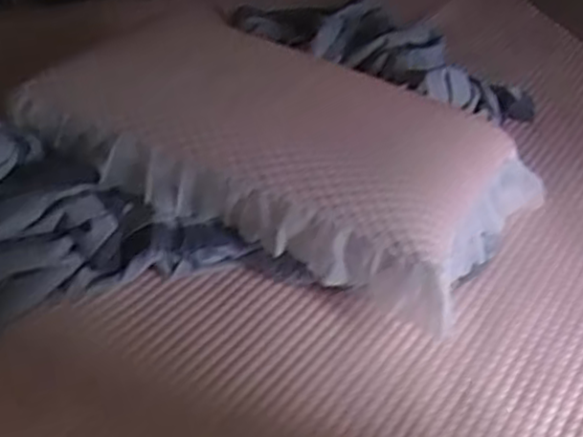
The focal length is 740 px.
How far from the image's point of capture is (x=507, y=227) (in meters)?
1.134

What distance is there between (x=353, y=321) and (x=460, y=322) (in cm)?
14.5

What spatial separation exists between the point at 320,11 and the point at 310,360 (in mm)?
877

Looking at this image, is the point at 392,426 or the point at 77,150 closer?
the point at 392,426

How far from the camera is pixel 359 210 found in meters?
0.954

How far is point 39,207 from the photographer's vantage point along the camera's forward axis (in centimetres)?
103.1

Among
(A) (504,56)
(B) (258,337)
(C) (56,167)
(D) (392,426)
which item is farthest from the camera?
(A) (504,56)

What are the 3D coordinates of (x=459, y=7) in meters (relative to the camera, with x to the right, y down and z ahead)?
(0.382, -0.483, 1.683)

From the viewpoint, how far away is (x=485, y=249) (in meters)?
1.083

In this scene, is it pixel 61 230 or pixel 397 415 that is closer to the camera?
pixel 397 415

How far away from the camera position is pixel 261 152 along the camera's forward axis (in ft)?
3.390

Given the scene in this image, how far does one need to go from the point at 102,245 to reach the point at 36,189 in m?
0.136

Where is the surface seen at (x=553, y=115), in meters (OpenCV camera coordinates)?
(0.481, -0.190, 1.355)

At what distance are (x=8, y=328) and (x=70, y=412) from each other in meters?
0.142

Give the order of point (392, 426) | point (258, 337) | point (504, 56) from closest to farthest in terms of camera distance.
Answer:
1. point (392, 426)
2. point (258, 337)
3. point (504, 56)

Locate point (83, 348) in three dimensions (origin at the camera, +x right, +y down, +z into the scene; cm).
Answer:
(-26.3, 16.5, 94.6)

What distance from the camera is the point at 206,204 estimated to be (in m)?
1.056

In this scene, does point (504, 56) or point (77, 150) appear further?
point (504, 56)

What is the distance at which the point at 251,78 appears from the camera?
3.860 feet

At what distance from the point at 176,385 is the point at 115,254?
7.83 inches

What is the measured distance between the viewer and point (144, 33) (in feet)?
4.133

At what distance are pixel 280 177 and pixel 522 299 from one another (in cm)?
38.0

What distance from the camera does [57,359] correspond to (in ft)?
3.045
